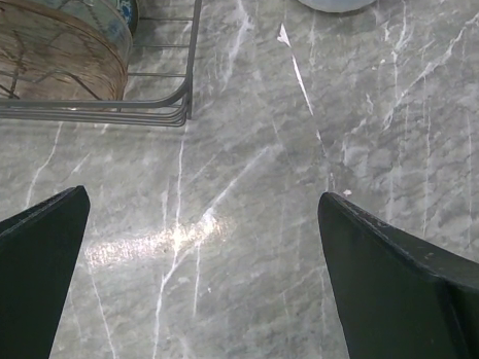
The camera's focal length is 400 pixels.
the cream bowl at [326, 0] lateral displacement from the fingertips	9.4 centimetres to the right
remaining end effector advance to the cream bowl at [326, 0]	23.5 centimetres
